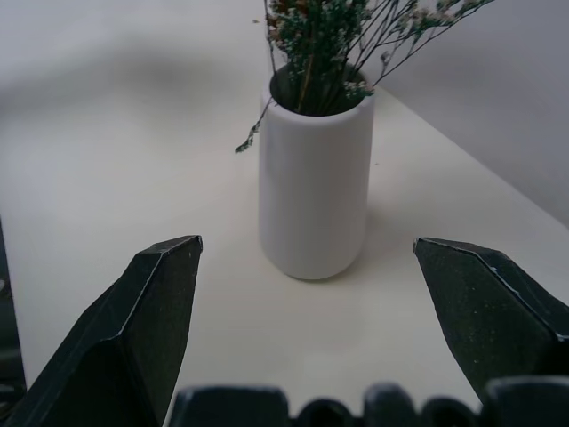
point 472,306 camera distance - 0.076 m.
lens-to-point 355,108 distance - 0.173 m.
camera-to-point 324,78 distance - 0.184 m.
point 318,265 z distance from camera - 0.240 m.
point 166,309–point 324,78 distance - 0.150 m.
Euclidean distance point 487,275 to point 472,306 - 0.009 m.
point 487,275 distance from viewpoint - 0.071 m.
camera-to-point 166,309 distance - 0.073 m.
